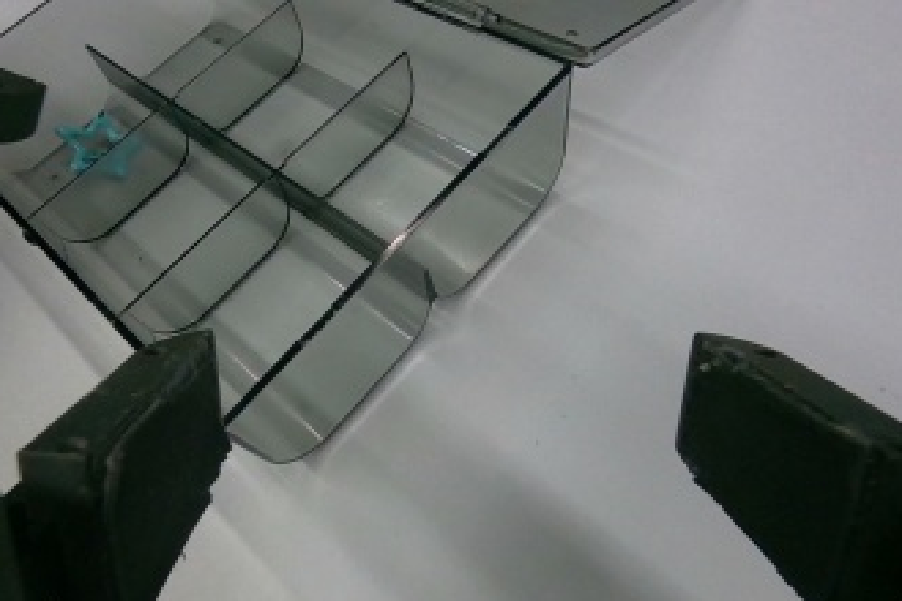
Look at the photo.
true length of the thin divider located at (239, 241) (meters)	0.057
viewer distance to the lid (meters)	0.164
